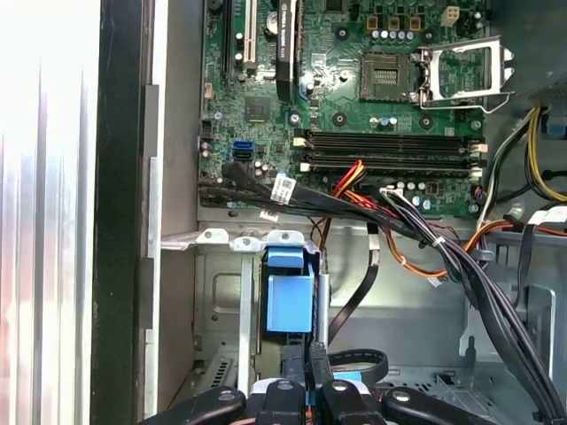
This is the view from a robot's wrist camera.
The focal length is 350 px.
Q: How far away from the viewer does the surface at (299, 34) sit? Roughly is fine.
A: About 234 millimetres
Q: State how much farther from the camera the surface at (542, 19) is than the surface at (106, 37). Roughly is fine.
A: About 98 millimetres
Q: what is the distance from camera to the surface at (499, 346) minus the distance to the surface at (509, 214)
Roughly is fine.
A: About -113 millimetres
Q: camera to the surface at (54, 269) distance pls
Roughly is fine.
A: About 325 millimetres
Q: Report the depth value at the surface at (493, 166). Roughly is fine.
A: About 300 millimetres
